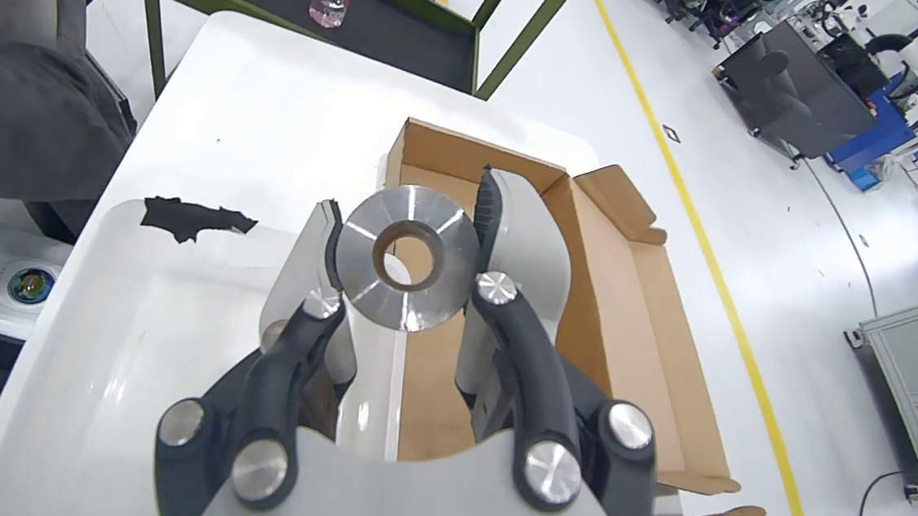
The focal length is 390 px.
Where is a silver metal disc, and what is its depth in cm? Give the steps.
Position in the image: (406, 210)
Edges: (388, 327), (424, 188)
Apparent span = sqrt((424 - 388)^2 + (327 - 188)^2) = 144 px
Actual span: about 4.1 cm
Depth = focal length * actual span / apparent span = 390 * 4.1 / 144 = 11.1 cm
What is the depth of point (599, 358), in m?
0.36
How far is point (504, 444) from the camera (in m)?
0.06
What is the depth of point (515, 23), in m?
2.16
